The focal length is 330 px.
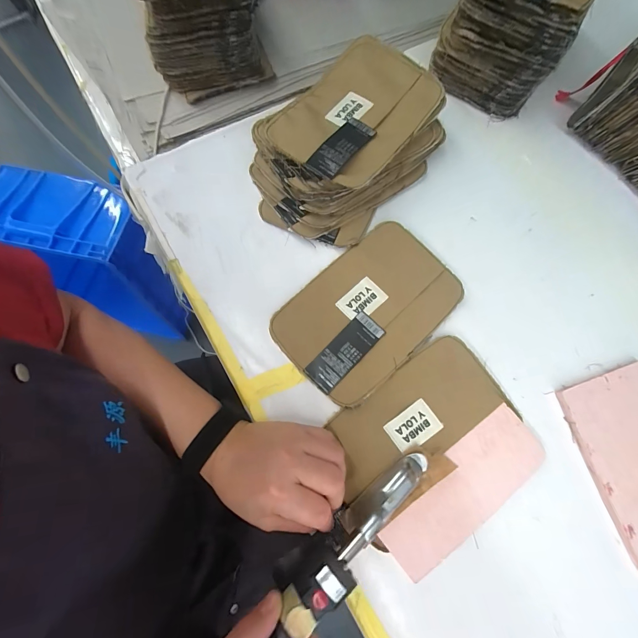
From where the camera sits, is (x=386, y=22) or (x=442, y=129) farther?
(x=386, y=22)

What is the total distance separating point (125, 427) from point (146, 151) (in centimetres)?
37.1

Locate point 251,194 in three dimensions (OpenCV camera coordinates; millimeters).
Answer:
(-80, -148, 393)

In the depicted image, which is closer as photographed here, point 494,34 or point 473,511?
point 473,511

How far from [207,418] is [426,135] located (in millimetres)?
393

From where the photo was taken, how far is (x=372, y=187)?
0.39 m

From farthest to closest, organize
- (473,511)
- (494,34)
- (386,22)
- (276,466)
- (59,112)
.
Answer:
1. (59,112)
2. (386,22)
3. (494,34)
4. (473,511)
5. (276,466)

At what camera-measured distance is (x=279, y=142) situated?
359mm

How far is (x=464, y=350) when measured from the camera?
0.35 metres

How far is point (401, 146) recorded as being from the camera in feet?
1.21

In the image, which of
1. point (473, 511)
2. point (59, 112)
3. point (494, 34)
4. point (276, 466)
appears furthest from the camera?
point (59, 112)

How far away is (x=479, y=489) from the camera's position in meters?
0.31

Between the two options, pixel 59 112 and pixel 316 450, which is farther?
pixel 59 112

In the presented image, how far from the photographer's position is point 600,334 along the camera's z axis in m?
0.37

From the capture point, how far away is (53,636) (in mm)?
162

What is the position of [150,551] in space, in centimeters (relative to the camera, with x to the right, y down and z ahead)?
(-11.2, 15.4, 21.9)

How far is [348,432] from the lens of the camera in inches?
12.80

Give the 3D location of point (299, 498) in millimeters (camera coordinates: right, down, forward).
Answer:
(-15, 140, 256)

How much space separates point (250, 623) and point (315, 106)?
0.47m

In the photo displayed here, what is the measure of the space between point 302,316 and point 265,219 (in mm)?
127

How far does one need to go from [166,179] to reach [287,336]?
24.7cm

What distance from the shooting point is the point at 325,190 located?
355 mm

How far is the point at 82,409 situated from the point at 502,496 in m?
0.36
